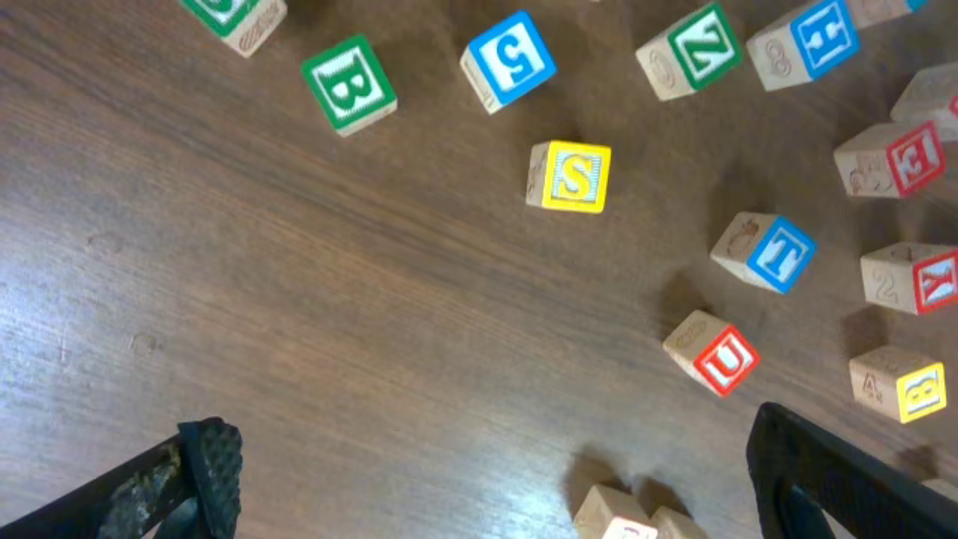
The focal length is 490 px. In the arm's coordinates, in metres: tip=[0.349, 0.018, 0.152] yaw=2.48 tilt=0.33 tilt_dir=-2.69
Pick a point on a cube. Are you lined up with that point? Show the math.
Cube: pixel (571, 165)
Where the gripper would land: (430, 285)
Error right in the picture ~ 0.063 m
Error up in the picture ~ 0.061 m
Picture right, in the arm's axes = (cos(yaw), sin(yaw)) = (cos(2.48), sin(2.48)) = (-0.789, 0.614)
Picture up, in the arm's axes = (-sin(yaw), cos(yaw)) = (-0.614, -0.789)
Move = error right * picture right + error up * picture up = 0.063 * (-0.789, 0.614) + 0.061 * (-0.614, -0.789) = (-0.087, -0.009) m
New position = tip + move = (0.349, 0.018) + (-0.087, -0.009) = (0.262, 0.009) m
Distance to move = sqrt((-0.087)**2 + (-0.009)**2) = 0.087 m
Lined up (within 0.02 m)? 0.087 >= 0.02, so no
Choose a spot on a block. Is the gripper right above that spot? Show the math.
Block: pixel (506, 62)
Where the gripper would land: (430, 285)
Error right in the picture ~ 0.032 m
Error up in the picture ~ 0.104 m
Picture right, in the arm's axes = (cos(yaw), sin(yaw)) = (cos(2.48), sin(2.48)) = (-0.789, 0.614)
Picture up, in the arm's axes = (-sin(yaw), cos(yaw)) = (-0.614, -0.789)
Move = error right * picture right + error up * picture up = 0.032 * (-0.789, 0.614) + 0.104 * (-0.614, -0.789) = (-0.089, -0.062) m
New position = tip + move = (0.349, 0.018) + (-0.089, -0.062) = (0.260, -0.044) m
Distance to move = sqrt((-0.089)**2 + (-0.062)**2) = 0.108 m
Lined up (within 0.02 m)? 0.108 >= 0.02, so no
